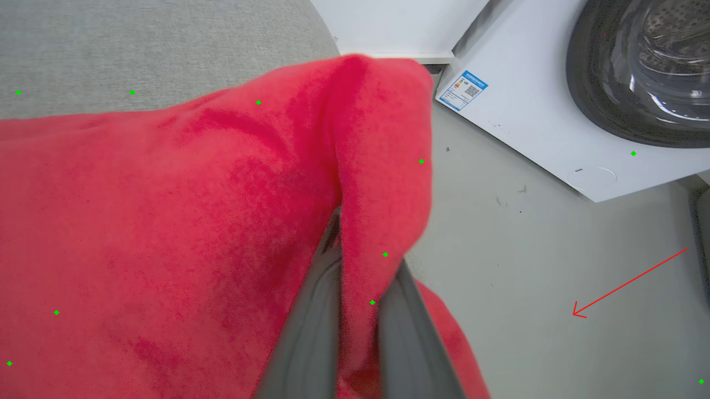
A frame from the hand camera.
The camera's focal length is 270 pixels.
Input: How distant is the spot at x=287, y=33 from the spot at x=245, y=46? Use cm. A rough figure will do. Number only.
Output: 5
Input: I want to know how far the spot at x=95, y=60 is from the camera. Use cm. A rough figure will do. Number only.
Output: 16
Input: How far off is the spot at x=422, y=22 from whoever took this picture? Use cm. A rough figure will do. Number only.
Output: 63
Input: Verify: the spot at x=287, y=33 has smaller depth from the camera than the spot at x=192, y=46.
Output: no
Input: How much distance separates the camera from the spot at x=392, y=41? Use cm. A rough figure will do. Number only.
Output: 66
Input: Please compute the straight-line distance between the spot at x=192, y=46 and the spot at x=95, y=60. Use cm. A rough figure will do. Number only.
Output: 6
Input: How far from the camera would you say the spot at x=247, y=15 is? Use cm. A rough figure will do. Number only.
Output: 23
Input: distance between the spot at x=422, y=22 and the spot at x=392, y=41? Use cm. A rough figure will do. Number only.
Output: 8
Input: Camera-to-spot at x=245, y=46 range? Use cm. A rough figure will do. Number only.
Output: 21
